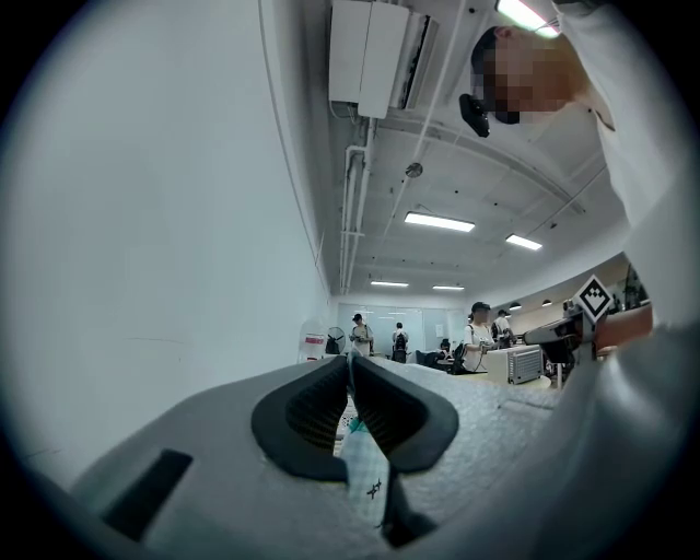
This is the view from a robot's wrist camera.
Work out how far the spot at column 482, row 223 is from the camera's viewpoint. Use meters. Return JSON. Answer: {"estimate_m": 3.27}
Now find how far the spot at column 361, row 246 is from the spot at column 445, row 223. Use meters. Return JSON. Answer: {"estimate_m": 2.76}
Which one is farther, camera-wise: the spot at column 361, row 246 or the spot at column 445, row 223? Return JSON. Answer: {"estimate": "spot at column 361, row 246"}
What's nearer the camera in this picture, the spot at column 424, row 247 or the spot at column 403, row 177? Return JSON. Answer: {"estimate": "spot at column 403, row 177"}
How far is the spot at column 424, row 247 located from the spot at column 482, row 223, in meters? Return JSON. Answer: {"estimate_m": 1.71}
